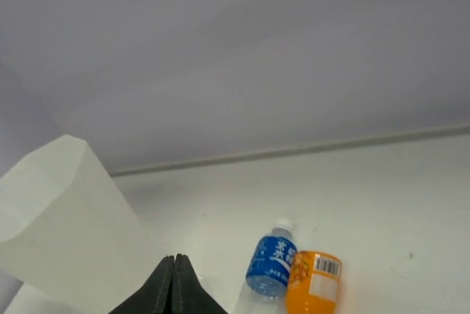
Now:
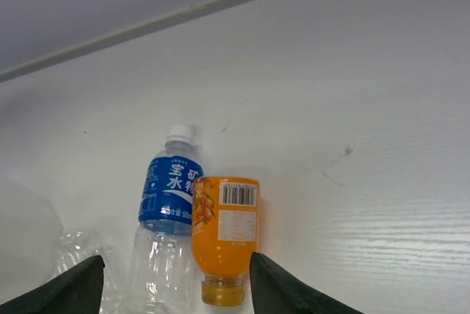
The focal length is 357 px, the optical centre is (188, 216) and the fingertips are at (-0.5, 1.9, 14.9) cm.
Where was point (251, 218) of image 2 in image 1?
[334, 284]
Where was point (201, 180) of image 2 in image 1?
[301, 252]
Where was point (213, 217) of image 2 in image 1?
[307, 277]
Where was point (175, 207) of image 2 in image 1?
[277, 270]
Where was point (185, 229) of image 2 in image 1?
[281, 287]
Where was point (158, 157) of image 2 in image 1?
[267, 236]
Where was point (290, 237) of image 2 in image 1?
[360, 309]
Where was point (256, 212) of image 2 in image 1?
[338, 282]
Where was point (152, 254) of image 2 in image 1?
[250, 304]
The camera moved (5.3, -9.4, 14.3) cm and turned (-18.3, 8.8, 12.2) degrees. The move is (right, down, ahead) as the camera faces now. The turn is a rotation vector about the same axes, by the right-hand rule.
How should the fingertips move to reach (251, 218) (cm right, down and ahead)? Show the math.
Same point in image 1: (334, 284)
Lens distortion: small
Corrected for the turn = (334, 284) rotated by (18.3, -8.8, -12.2) degrees = (272, 144)
Parallax in y = 144 - 218 = -74 px
Pixels from centre = 144 - 216 = -72 px
Depth = (focal length * move down - pixels from centre * move ahead) / parallax = (357 * (-9.4) - (-72) * 14.3) / (-74) = (-3355.8 - (-1029.6)) / (-74) = -2326.2 / (-74) = 31.4 cm
Right of the camera = (x - centre x) * depth / focal length = (251 - 188) * 31.4 / 357 = 5.5 cm
Down from the camera = (y - centre y) * depth / focal length = (218 - 216) * 31.4 / 357 = 0.2 cm
Offset = (right, down, depth) - fingertips = (5.5, 0.2, 31.4) - (-0.5, 1.9, 14.9) = (6.0, -1.7, 16.5) cm
Between the fingers? no
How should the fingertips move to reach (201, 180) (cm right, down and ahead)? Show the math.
Same point in image 1: (301, 252)
Lens distortion: small
Corrected for the turn = (301, 252) rotated by (18.3, -8.8, -12.2) degrees = (238, 119)
Parallax in y = 119 - 180 = -61 px
Pixels from centre = 119 - 216 = -97 px
Depth = (focal length * move down - pixels from centre * move ahead) / parallax = (357 * (-9.4) - (-97) * 14.3) / (-61) = (-3355.8 - (-1387.1)) / (-61) = -1968.7 / (-61) = 32.3 cm
Right of the camera = (x - centre x) * depth / focal length = (201 - 188) * 32.3 / 357 = 1.2 cm
Down from the camera = (y - centre y) * depth / focal length = (180 - 216) * 32.3 / 357 = -3.3 cm
Offset = (right, down, depth) - fingertips = (1.2, -3.3, 32.3) - (-0.5, 1.9, 14.9) = (1.7, -5.2, 17.4) cm
Between the fingers? no
